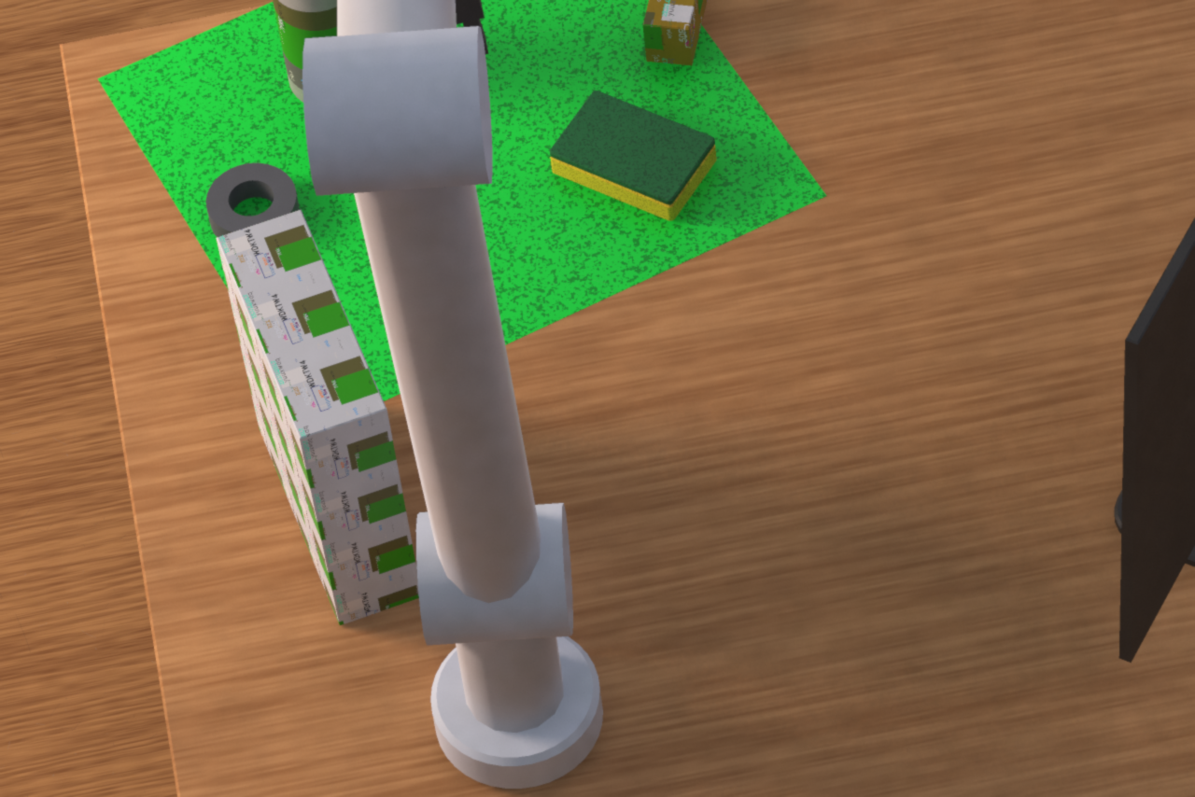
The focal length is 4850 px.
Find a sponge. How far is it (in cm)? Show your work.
Position in the image: (633, 155)
Edge pixels: (567, 128), (700, 182)
Size in the image = √((700 − 567)² + (182 − 128)²) = 144 px
Real size ≈ 10.3 cm
Depth = focal length × real size / size in the image = 4850 × 10.3 / 144 = 346.9 cm
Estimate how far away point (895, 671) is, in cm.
312.7
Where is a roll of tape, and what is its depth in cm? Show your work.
Position in the image: (246, 188)
Edge pixels: (206, 208), (291, 180)
Size in the image = √((291 − 206)² + (208 − 180)²) = 89 px
Real size ≈ 6.3 cm
Depth = focal length × real size / size in the image = 4850 × 6.3 / 89 = 343.3 cm
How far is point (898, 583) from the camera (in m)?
3.167
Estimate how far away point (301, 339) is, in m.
3.057
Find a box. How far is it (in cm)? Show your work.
Position in the image: (320, 416)
Edge pixels: (246, 228), (397, 605)
Size in the image = √((397 − 246)² + (605 − 228)²) = 406 px
Real size ≈ 27.1 cm
Depth = focal length × real size / size in the image = 4850 × 27.1 / 406 = 323.7 cm
